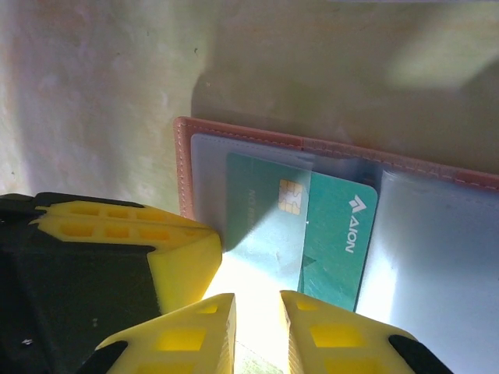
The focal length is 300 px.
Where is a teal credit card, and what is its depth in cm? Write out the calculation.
Location: (341, 206)
Edges: (305, 236), (366, 248)
Apparent size = √((366 - 305)² + (248 - 236)²) = 62 px
Real size ≈ 1.9 cm
Depth = focal length · real size / apparent size = 300 · 1.9 / 62 = 9.2 cm
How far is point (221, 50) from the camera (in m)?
0.110
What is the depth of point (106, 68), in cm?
15.2
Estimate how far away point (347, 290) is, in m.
0.099
